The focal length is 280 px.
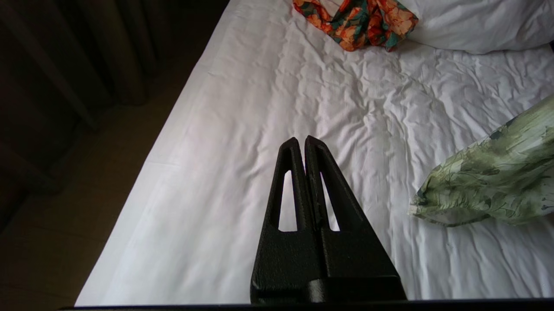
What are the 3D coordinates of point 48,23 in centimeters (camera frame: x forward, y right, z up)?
(91.9, -75.6, 45.1)

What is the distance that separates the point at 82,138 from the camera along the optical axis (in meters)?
1.243

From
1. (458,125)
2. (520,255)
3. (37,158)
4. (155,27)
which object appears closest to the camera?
(520,255)

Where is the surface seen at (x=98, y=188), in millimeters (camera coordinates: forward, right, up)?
(1144, -736, -124)

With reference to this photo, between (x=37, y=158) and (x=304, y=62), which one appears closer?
(x=304, y=62)

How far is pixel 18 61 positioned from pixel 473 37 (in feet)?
4.783

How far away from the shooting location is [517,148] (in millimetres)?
380

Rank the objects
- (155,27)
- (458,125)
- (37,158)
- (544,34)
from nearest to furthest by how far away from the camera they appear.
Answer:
(458,125)
(544,34)
(37,158)
(155,27)

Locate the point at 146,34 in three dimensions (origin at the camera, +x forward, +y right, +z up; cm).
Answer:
(128.2, -60.3, 57.6)

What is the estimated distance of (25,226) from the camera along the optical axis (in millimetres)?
1026

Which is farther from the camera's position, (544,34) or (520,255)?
(544,34)

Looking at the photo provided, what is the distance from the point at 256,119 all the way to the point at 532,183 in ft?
1.766

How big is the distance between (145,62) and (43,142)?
1.892 ft

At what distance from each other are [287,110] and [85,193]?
944mm

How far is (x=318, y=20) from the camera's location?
2.924 ft

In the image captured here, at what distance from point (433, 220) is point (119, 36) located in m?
1.209

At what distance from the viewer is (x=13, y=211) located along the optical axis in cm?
103.1

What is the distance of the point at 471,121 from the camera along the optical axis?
0.772m

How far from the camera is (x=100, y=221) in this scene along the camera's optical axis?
3.545 ft

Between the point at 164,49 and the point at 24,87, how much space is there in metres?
0.681

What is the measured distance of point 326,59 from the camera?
2.728 feet

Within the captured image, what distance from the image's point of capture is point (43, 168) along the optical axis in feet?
3.624

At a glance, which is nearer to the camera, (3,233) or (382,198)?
(382,198)
